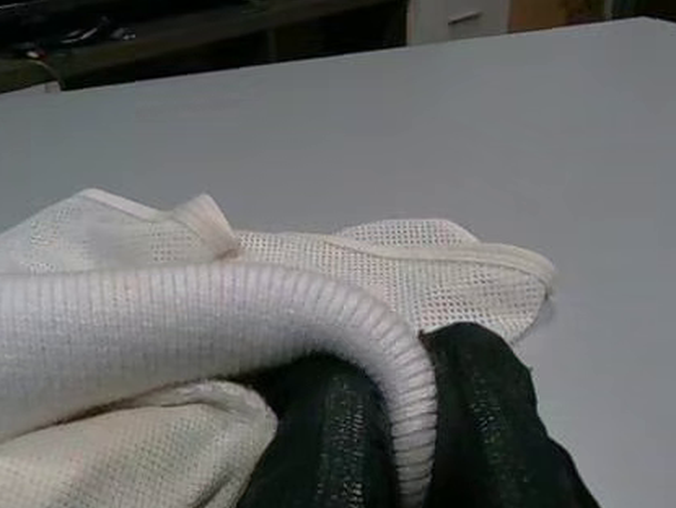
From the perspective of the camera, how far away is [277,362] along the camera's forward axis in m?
0.08

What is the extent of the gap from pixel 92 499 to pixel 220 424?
1.8 centimetres

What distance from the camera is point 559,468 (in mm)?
64

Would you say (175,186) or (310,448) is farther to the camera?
(175,186)

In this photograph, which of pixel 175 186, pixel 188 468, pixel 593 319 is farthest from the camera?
pixel 175 186

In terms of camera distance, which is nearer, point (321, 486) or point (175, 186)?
point (321, 486)

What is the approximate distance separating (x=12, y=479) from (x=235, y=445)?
1.07 inches

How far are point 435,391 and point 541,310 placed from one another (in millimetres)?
168

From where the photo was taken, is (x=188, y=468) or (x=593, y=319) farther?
(x=593, y=319)

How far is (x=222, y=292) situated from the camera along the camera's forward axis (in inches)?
3.23

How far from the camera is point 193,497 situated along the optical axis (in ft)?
0.28

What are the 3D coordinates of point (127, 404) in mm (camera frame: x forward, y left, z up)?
(86, 28, -20)

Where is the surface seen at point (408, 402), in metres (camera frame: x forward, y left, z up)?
(0.073, -0.008, -0.017)

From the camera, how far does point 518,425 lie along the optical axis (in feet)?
0.22

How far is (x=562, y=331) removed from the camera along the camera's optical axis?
22.1 centimetres

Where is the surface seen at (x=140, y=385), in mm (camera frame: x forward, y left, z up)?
(83, 25, -17)

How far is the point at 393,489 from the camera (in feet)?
0.22

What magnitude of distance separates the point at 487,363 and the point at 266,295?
28 millimetres

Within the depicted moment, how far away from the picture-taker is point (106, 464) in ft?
0.27

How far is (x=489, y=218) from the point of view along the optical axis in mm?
310

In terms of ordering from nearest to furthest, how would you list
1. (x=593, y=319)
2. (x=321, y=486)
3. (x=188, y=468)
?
(x=321, y=486) < (x=188, y=468) < (x=593, y=319)

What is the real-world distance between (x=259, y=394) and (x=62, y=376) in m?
0.03
